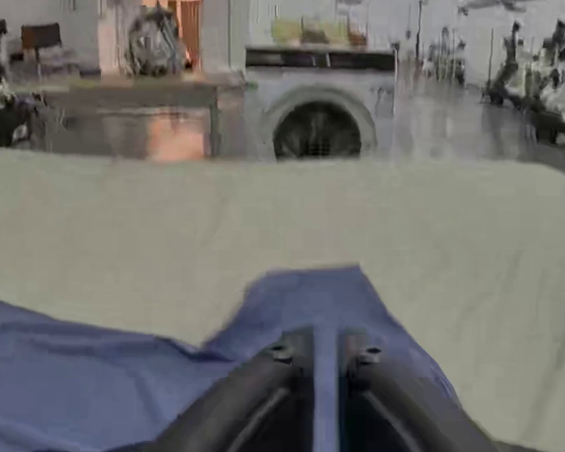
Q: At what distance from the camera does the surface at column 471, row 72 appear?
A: From the lens, the surface at column 471, row 72 is about 652.9 cm away.
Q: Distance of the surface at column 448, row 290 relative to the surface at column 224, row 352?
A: From the surface at column 224, row 352 to the surface at column 448, row 290 it is 28.1 cm.
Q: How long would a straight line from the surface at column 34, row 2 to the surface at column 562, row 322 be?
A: The real-world distance between the surface at column 34, row 2 and the surface at column 562, row 322 is approximately 658.7 cm.
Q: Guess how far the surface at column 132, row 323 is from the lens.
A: Relative to the camera, the surface at column 132, row 323 sits at a depth of 40.7 cm.
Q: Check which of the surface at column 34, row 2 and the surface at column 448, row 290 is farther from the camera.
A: Out of the surface at column 34, row 2 and the surface at column 448, row 290, the one further from the camera is the surface at column 34, row 2.
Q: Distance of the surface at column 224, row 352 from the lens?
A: In this image, the depth of the surface at column 224, row 352 is roughly 35.5 cm.
